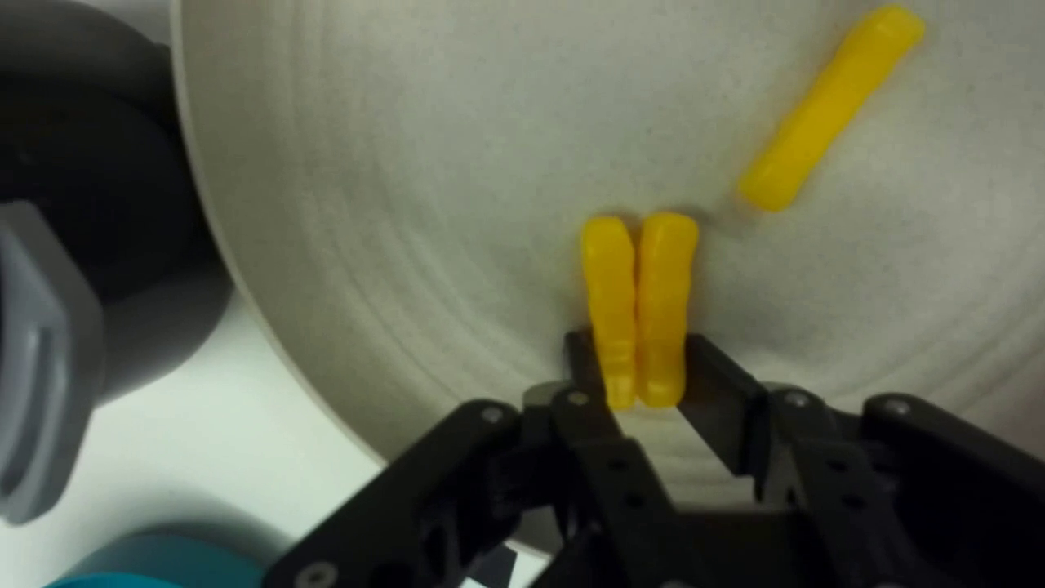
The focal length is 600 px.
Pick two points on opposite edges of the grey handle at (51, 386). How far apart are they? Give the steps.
True size ≈ 5.1 cm
Edges: (51, 231), (51, 505)
Size in pixels = 505 - 231 = 274 px
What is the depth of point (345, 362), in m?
0.16
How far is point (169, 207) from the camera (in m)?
0.14
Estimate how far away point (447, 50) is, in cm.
16.0
